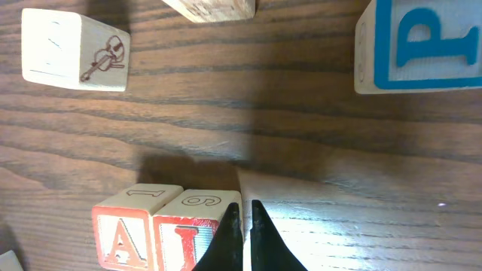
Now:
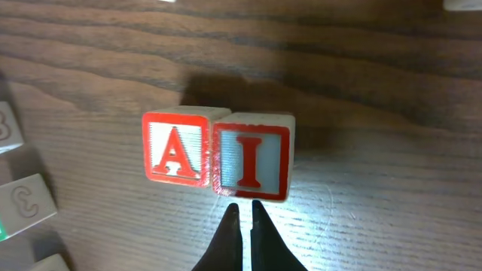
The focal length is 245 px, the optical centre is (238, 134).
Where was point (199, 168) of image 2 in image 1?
[145, 257]
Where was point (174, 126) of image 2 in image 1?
[120, 218]
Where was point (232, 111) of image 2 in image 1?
[183, 189]
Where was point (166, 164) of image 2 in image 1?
[116, 253]
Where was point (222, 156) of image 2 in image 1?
[164, 247]
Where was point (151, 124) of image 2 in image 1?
[99, 216]
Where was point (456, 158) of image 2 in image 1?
[391, 225]
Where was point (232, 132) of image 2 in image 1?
[170, 224]
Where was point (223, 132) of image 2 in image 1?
[162, 225]
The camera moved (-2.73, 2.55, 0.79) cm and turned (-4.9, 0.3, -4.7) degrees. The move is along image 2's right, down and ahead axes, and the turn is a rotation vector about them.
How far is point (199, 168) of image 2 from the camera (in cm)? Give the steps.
Same point in image 1: (145, 257)
Lens distortion: small
Without the rotation = (145, 257) rotated by (4.9, -0.3, 4.7) degrees = (138, 224)
Shift in x = 138 - 199 = -61 px
Pixels from centre = 138 - 238 = -100 px
Depth = (focal length * move right - pixels from centre * move ahead) / shift = (245 * (-2.73) - (-100) * 0.79) / (-61) = (-668.85 - (-79)) / (-61) = -589.85 / (-61) = 9.7 cm
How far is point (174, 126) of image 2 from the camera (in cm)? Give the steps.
Same point in image 1: (120, 218)
Lens distortion: small
Without the rotation = (120, 218) rotated by (4.9, -0.3, 4.7) degrees = (116, 186)
Shift in y = 186 - 126 = 60 px
Pixels from centre = 186 - 134 = 52 px
Depth = (focal length * move down - pixels from centre * move ahead) / shift = (245 * 2.55 - 52 * 0.79) / 60 = (624.75 - 41.08) / 60 = 583.67 / 60 = 9.7 cm
